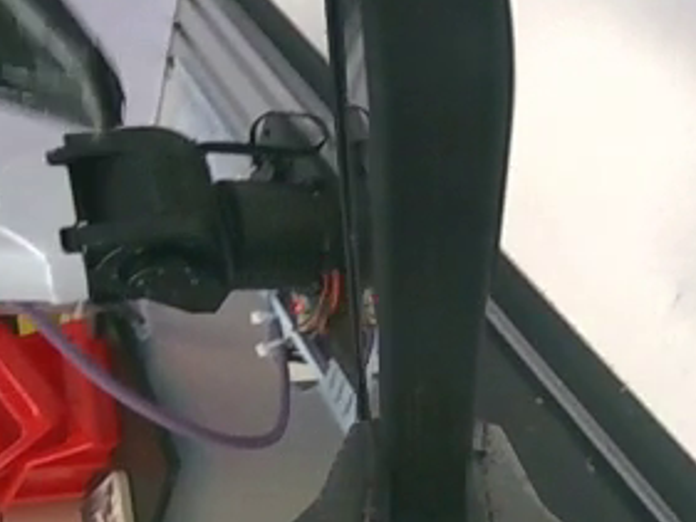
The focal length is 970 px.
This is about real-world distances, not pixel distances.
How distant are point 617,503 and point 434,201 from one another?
31.0cm

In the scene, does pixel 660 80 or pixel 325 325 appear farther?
pixel 325 325

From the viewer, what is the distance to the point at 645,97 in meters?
0.358

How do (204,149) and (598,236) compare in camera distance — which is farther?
(204,149)

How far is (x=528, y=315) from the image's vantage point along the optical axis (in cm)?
41.8

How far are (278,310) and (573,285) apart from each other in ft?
0.882

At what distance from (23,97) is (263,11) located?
523 mm

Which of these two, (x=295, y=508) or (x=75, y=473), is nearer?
(x=295, y=508)

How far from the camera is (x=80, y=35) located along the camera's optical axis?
147 millimetres

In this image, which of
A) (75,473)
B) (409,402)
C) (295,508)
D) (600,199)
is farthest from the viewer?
(75,473)

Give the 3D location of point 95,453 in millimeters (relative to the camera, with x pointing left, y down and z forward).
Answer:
(220, 170, 859)

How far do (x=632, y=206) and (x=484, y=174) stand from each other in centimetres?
29.2

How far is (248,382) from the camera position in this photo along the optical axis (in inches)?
26.99

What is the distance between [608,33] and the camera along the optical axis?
37.6cm

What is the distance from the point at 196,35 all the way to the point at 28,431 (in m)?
0.357

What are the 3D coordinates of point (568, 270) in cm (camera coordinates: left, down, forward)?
(-9.2, 0.4, 39.5)

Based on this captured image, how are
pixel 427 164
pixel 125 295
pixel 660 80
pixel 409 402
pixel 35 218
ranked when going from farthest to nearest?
pixel 125 295 > pixel 35 218 > pixel 660 80 > pixel 409 402 > pixel 427 164

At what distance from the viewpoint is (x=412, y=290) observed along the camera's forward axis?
3.87 inches

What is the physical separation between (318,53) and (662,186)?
0.955 ft

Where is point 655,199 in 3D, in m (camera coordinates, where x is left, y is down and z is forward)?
(-0.115, -0.023, 0.354)

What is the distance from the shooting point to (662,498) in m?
0.348

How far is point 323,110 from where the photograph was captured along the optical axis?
0.588 metres

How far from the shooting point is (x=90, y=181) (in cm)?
48.8
